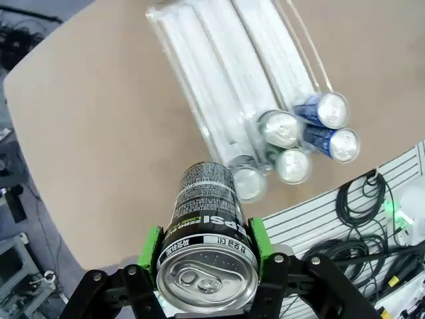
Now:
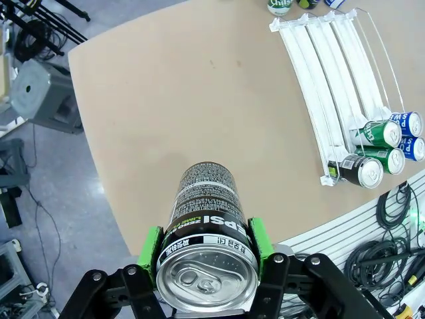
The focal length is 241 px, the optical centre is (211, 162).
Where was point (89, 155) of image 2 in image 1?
hidden
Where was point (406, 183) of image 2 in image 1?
[375, 172]
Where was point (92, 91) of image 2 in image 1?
[20, 113]
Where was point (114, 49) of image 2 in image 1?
[30, 74]
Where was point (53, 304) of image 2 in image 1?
[61, 289]
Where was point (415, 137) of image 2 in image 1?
[333, 130]
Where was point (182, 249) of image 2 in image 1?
moved
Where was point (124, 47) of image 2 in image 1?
[36, 71]
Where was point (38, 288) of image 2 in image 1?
[45, 276]
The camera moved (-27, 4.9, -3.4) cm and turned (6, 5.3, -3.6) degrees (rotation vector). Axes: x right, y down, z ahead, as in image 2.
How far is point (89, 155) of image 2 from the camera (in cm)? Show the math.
In image 1: hidden, so can't triangulate
Depth ≈ 136.4 cm
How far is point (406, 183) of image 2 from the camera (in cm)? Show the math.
In image 1: (375, 172)
Lens distortion: too large to triangulate
Depth ≈ 63.5 cm
